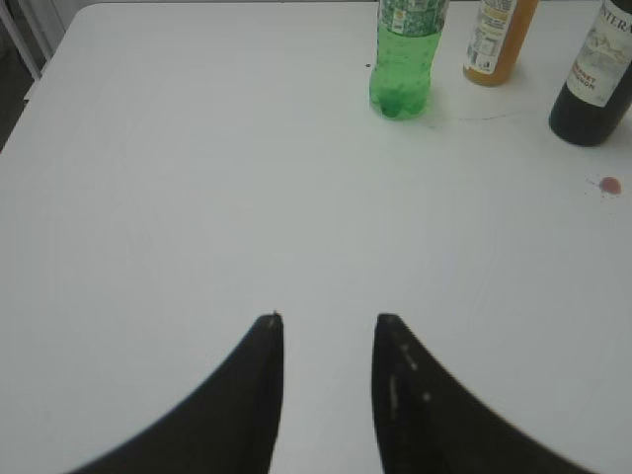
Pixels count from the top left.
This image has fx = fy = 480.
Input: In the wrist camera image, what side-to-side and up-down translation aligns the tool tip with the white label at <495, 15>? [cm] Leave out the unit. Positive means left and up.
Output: [-15.4, 9.4]
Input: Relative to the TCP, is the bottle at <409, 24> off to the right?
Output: Yes.
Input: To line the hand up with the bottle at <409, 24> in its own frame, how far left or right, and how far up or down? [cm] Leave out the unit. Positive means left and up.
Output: [-6.7, 8.5]
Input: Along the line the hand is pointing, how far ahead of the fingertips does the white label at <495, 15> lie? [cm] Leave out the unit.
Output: 37.8
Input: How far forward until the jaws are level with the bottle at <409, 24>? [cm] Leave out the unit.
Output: 31.3
